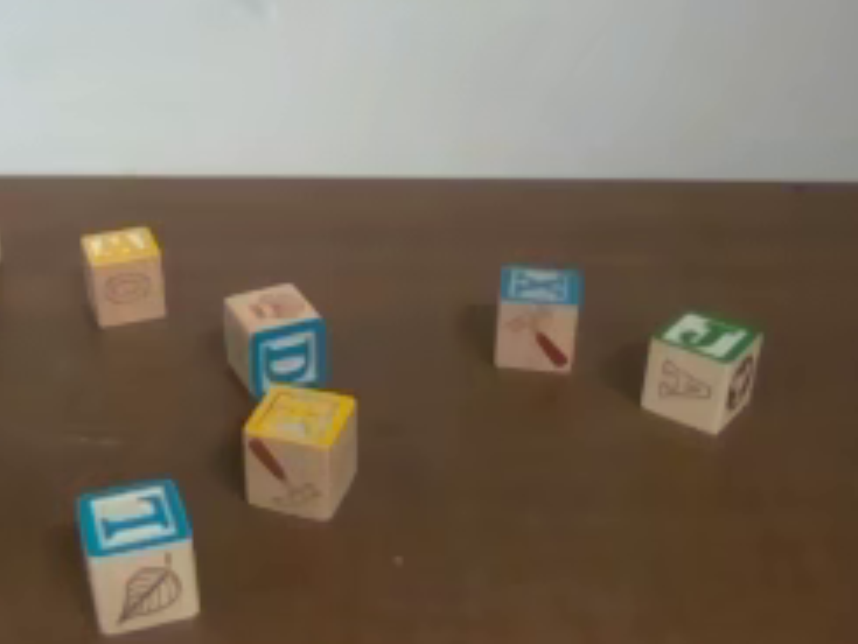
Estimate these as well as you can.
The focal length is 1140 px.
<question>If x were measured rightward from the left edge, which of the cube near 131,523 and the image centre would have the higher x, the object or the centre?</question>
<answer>the centre</answer>
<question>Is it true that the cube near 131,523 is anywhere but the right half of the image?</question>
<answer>yes</answer>
